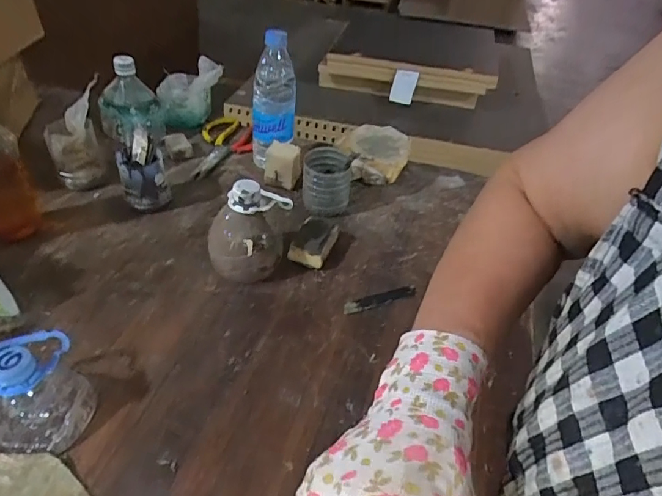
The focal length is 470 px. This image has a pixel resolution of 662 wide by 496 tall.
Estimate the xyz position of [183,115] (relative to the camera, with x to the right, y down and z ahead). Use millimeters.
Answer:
(-252, -227, 798)

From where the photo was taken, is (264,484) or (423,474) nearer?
(423,474)

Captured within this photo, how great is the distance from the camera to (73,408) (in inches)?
16.53

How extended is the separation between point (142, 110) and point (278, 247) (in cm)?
37.3

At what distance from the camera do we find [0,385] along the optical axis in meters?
0.379

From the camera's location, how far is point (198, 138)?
2.699 ft

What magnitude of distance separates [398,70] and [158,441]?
4.052 ft

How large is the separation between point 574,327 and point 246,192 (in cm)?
36.8

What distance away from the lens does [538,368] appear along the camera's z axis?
0.929 ft

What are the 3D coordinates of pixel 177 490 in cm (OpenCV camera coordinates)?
(-13.2, 20.9, 40.1)

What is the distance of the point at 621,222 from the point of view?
8.87 inches

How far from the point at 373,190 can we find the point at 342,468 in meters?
0.567

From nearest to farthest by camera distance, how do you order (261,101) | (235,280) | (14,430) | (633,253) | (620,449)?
(620,449), (633,253), (14,430), (235,280), (261,101)

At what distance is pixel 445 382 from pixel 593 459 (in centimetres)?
7.6

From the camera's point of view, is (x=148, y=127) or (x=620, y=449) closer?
(x=620, y=449)

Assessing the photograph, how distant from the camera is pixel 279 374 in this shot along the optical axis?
0.488 metres

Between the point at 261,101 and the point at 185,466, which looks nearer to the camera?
the point at 185,466

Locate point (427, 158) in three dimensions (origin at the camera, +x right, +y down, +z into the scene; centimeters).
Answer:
(28.7, -26.6, 138.2)

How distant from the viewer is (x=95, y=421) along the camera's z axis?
435 millimetres

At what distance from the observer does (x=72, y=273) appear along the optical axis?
56.4 centimetres

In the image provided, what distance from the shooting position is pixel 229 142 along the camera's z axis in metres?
0.825

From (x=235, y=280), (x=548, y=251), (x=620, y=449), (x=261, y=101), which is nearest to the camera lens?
(x=620, y=449)

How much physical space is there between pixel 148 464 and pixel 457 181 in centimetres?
59.7
